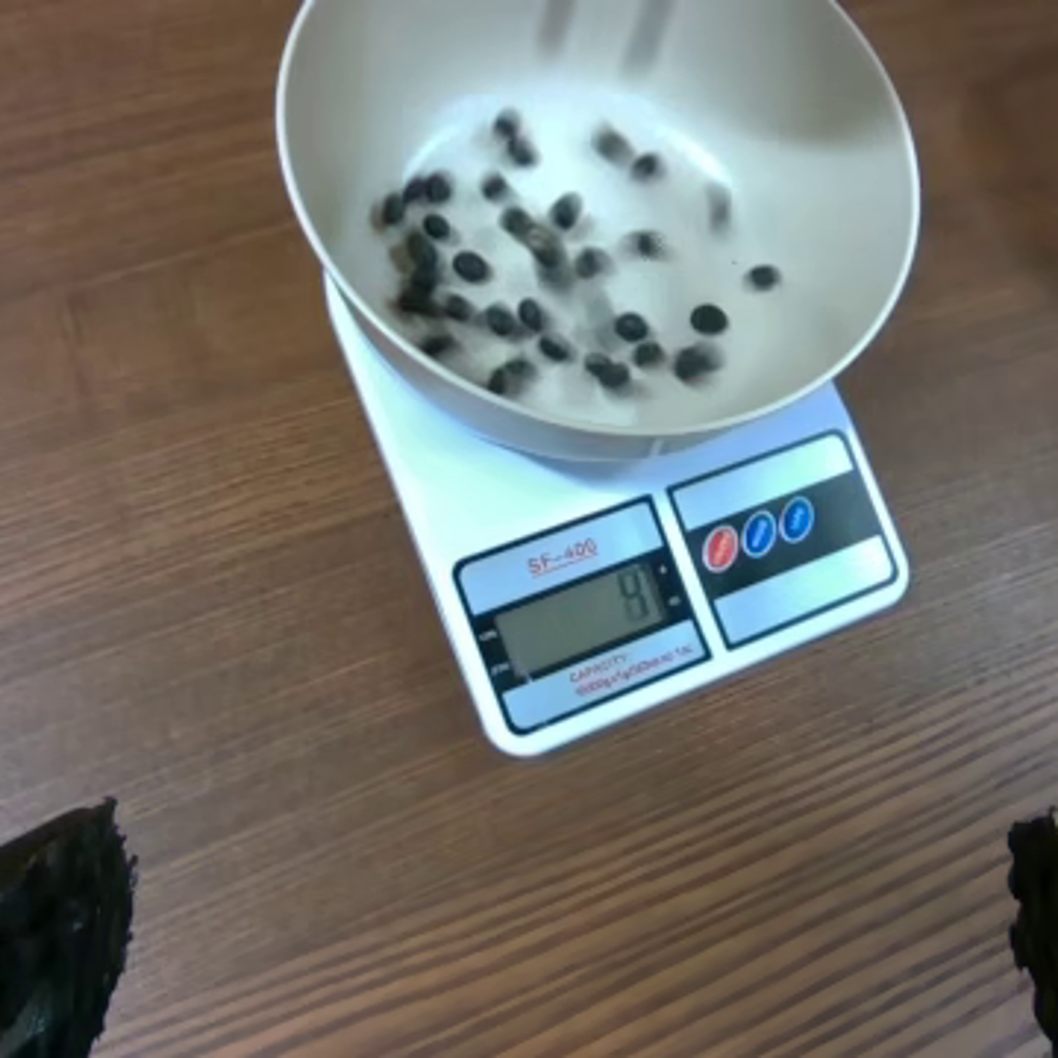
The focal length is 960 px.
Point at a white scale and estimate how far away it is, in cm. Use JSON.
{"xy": [653, 571], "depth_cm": 30.0}
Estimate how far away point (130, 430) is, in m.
0.301
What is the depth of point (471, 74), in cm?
29.4
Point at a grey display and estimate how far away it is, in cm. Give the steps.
Location: (601, 612)
Edge pixels: (506, 649), (656, 589)
Size in the image = sqrt((656 - 506)^2 + (649 - 589)^2) = 162 px
Real size: about 5.0 cm
Depth = focal length * real size / size in the image = 960 * 5.0 / 162 = 29.6 cm
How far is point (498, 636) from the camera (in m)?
0.285
